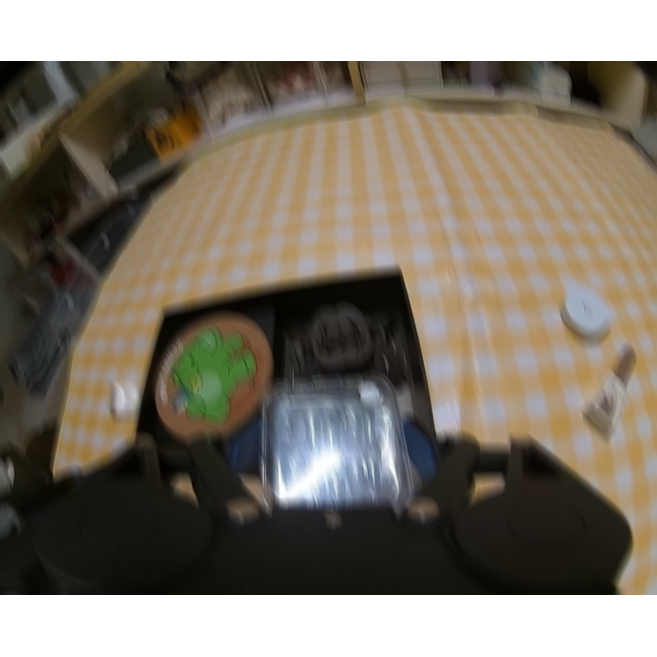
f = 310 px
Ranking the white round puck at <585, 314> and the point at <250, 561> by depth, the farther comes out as the white round puck at <585, 314>.
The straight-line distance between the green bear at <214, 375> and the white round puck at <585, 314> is 31.5 cm.
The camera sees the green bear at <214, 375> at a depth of 19.8 cm.
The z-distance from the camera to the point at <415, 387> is 18.8 cm.
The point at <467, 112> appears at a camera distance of 39.1 cm.
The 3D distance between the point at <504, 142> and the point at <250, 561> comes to 54.0 cm.
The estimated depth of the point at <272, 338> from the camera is 21.2 cm.
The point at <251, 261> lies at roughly 31.9 cm from the camera.
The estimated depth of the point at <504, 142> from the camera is 34.2 cm.
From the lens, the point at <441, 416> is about 21.5 cm away.
